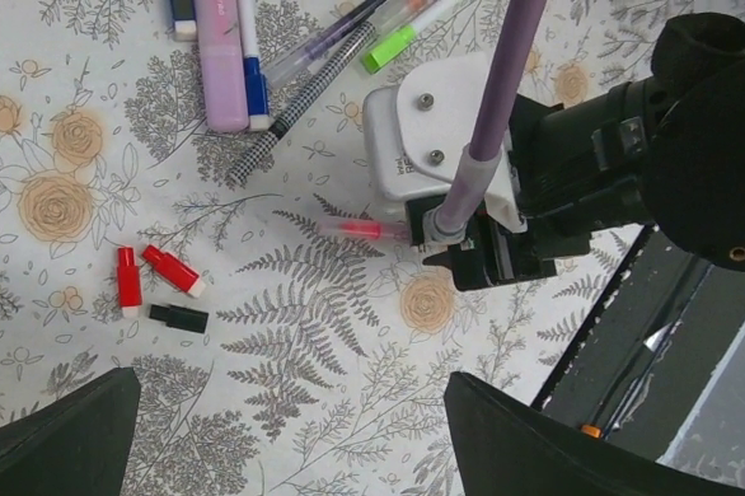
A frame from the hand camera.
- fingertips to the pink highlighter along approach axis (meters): 0.229
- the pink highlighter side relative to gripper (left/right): left
